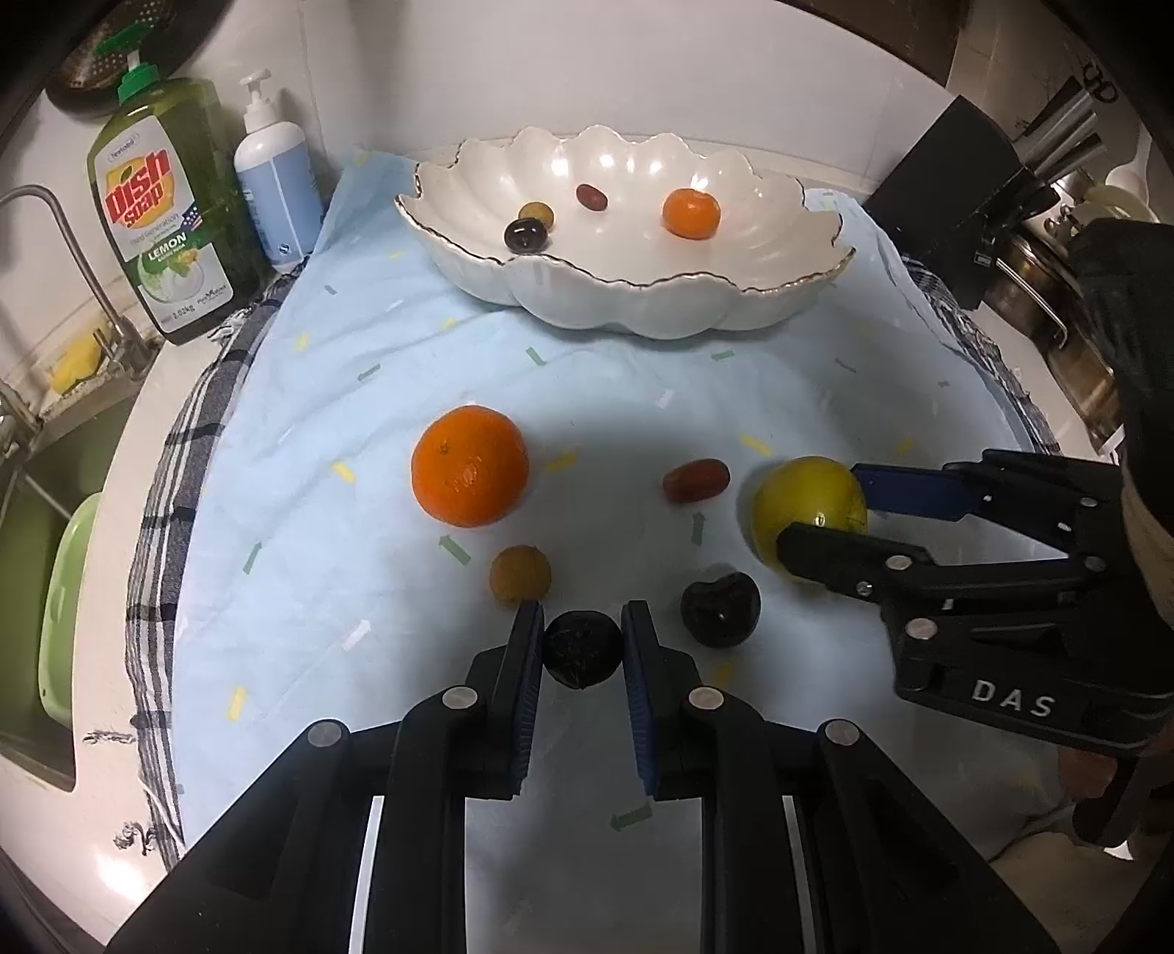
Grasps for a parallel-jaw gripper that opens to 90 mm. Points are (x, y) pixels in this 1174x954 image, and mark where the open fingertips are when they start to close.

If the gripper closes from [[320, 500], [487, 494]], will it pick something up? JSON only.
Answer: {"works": false, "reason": "finger_hits_object"}

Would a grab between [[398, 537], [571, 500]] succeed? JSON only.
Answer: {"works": false, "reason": "slips"}

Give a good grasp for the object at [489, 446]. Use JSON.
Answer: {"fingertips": [[392, 505], [554, 457]]}

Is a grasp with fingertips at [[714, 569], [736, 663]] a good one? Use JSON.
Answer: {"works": true}

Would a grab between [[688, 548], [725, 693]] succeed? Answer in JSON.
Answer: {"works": true}

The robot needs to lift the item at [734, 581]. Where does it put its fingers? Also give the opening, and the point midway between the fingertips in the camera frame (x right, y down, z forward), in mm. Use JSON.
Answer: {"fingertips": [[674, 562], [758, 667]], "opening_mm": 50, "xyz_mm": [49, 42, 154]}

